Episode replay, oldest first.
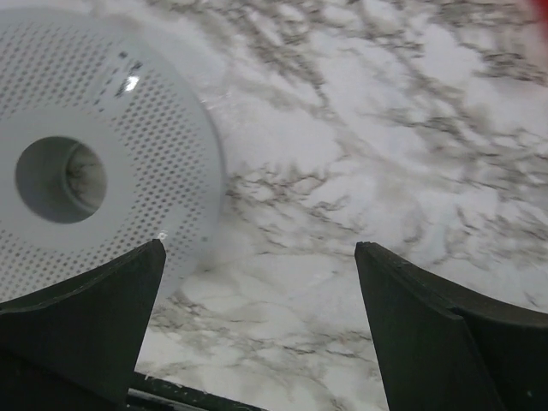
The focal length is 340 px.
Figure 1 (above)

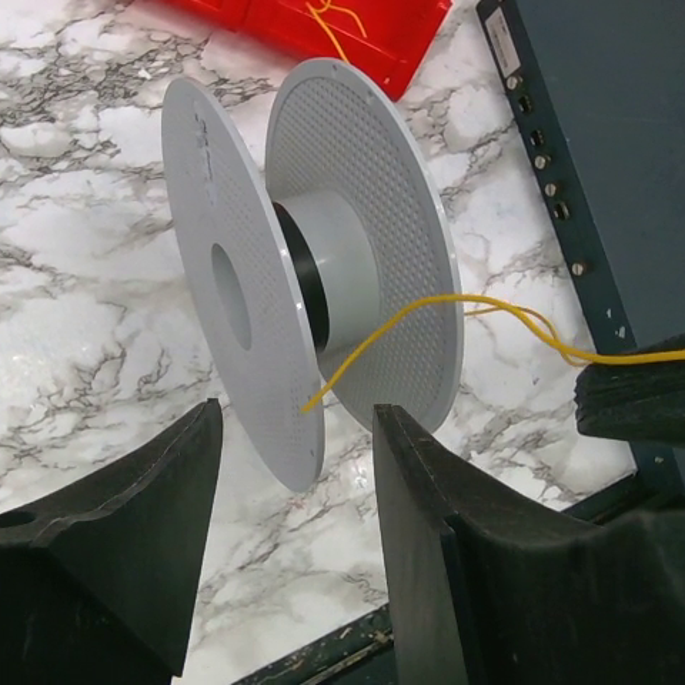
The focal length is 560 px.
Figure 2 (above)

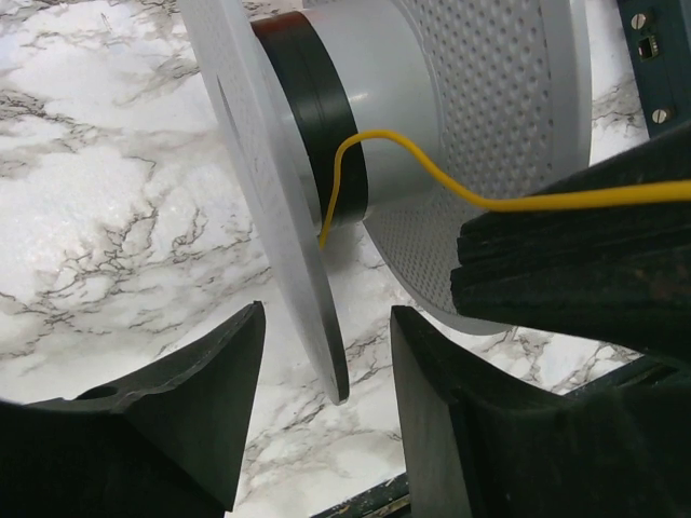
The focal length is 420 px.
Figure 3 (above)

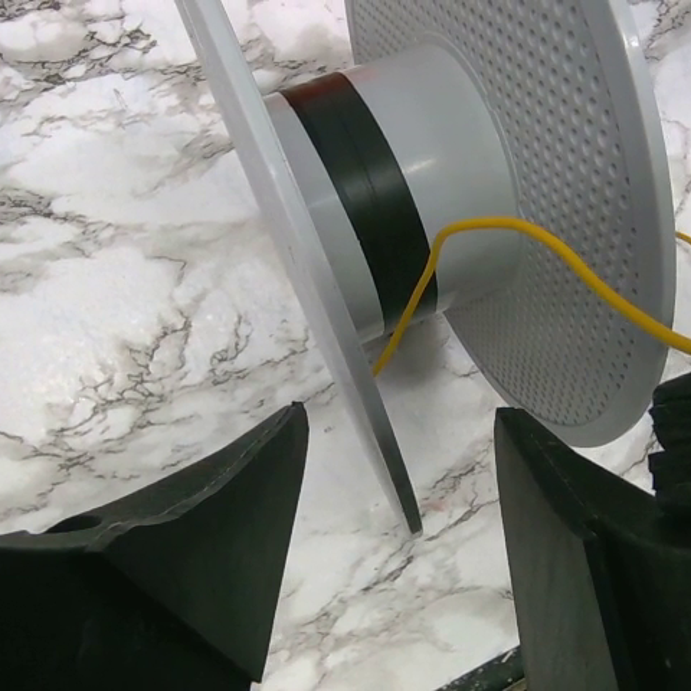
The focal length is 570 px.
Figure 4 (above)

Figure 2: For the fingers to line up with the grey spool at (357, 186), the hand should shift 2.1 cm to the right.
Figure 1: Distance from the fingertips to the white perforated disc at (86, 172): 19.8 cm.
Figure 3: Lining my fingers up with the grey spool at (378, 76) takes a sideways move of 1.6 cm to the right.
